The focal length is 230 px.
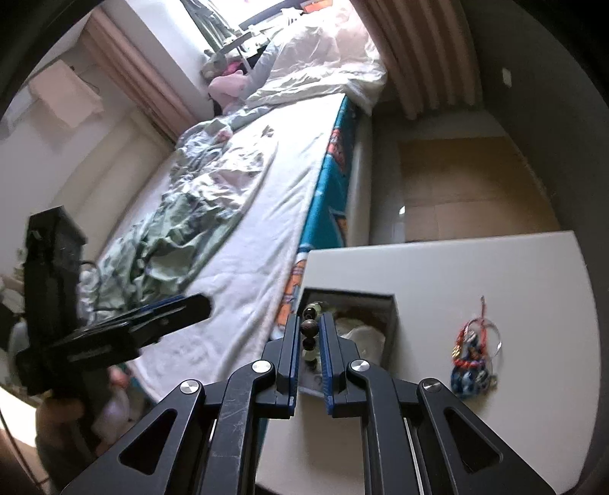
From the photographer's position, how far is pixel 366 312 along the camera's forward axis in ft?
0.88

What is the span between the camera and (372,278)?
303mm

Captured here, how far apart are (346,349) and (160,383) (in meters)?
0.48

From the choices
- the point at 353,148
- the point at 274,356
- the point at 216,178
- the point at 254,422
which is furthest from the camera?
the point at 353,148

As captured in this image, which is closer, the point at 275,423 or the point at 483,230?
the point at 275,423

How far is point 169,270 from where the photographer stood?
492mm

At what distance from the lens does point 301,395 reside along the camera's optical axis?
0.842 feet

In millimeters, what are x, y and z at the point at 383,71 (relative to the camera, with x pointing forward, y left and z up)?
(849, -386, 967)

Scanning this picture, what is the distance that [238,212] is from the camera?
0.51m

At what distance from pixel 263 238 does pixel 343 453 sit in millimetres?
380

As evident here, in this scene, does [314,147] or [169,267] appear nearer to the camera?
[169,267]

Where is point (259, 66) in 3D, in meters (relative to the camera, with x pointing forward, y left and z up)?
(1.162, 0.325, 1.339)

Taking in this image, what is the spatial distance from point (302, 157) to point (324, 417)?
560mm

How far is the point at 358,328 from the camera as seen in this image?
0.756ft

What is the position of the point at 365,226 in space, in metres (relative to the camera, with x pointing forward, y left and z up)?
(0.732, -0.188, 0.114)

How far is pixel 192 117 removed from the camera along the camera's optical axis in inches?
63.95

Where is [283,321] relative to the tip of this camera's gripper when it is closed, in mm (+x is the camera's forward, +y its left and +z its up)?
(207, 36, -51)

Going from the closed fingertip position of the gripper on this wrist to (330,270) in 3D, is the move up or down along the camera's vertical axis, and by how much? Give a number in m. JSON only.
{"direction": "up", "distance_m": 0.025}

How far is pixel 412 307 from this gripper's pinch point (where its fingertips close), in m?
0.18

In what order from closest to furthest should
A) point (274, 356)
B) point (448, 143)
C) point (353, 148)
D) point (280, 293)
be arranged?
point (274, 356) < point (280, 293) < point (353, 148) < point (448, 143)

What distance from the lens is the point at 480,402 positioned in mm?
161

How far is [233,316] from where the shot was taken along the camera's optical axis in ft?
1.22

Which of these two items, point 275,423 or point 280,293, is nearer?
point 275,423

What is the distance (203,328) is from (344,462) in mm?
324

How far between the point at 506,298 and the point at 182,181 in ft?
3.14

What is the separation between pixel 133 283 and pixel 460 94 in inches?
73.10

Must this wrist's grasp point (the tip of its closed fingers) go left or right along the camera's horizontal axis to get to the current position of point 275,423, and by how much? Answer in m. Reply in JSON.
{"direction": "left", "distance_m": 0.041}
